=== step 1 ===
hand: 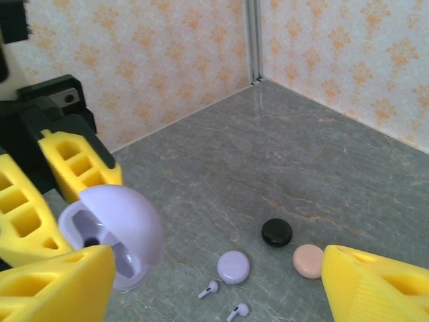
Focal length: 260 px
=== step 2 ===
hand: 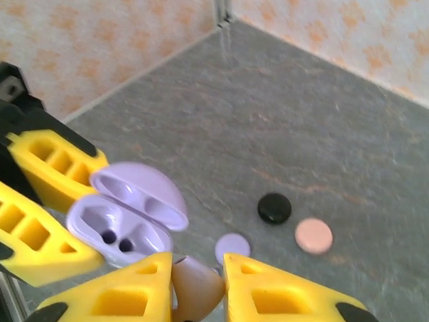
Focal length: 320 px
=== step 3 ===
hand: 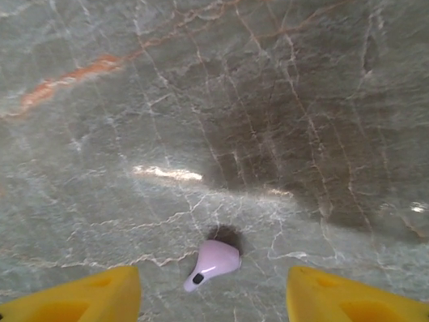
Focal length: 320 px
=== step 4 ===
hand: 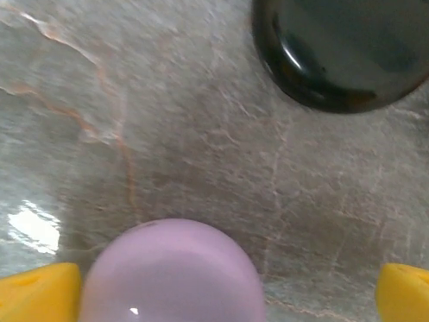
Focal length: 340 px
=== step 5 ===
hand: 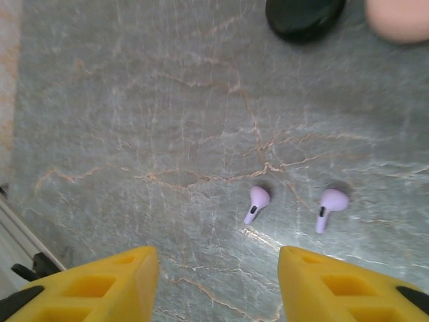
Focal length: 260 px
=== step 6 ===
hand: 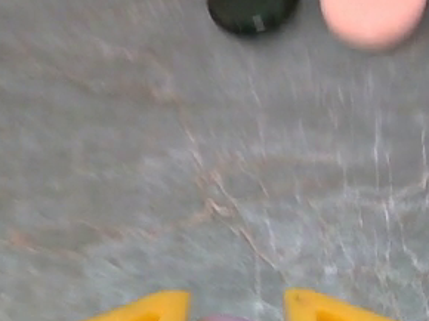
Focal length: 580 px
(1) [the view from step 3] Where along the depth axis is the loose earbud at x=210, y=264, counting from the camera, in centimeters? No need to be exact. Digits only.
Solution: 12
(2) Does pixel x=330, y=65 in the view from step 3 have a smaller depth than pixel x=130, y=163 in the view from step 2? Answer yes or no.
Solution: Yes.
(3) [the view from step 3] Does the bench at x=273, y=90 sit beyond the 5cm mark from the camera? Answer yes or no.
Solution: Yes.
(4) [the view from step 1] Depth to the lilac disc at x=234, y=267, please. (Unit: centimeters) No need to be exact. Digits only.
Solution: 39
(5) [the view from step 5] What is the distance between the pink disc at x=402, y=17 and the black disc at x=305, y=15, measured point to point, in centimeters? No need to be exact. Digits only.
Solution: 5
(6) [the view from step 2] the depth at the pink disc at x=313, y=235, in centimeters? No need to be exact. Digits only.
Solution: 44
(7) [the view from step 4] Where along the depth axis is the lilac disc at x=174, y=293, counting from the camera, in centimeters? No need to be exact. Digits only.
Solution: 8
